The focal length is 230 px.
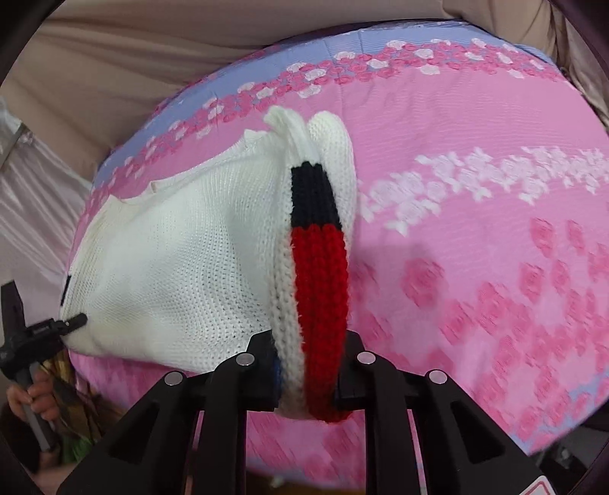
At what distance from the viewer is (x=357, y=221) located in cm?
20.4

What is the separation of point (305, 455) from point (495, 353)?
177 millimetres

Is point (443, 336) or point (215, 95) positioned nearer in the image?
point (443, 336)

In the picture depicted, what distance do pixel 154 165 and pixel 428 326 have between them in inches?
20.17

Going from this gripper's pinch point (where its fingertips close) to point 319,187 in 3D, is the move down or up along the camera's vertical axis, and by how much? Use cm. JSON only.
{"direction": "up", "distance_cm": 7.1}

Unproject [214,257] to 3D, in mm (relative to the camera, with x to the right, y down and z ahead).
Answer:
(-71, 0, 175)

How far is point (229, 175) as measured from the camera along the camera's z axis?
0.694 feet

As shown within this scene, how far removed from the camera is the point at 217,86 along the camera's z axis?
40.6cm

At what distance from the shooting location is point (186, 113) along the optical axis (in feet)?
1.35

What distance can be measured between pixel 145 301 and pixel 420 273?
24.4 centimetres

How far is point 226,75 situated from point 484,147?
550mm

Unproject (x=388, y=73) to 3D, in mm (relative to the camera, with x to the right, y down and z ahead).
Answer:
(122, -270, 253)

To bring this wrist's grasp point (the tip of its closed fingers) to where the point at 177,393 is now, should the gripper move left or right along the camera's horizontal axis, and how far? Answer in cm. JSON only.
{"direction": "left", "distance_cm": 4.2}

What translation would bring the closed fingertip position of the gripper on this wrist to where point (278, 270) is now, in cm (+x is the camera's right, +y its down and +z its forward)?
(-1.2, -3.1, -3.0)

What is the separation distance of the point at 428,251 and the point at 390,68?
296 millimetres

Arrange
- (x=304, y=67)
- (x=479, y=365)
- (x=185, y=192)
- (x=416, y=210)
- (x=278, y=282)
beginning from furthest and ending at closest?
1. (x=304, y=67)
2. (x=185, y=192)
3. (x=416, y=210)
4. (x=479, y=365)
5. (x=278, y=282)

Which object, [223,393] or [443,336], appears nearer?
[223,393]

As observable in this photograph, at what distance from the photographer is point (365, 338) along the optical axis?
0.568 feet

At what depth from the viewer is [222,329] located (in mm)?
152

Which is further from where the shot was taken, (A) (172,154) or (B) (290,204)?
(A) (172,154)

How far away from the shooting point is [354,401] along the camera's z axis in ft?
0.21

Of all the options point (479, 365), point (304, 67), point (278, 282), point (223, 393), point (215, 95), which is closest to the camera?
point (223, 393)

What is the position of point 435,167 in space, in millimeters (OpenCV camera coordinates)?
(125, -86, 191)

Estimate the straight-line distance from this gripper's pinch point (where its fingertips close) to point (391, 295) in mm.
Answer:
82

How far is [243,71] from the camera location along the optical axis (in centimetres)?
39.3

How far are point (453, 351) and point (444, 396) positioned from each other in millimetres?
117

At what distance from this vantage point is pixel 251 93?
33.9cm
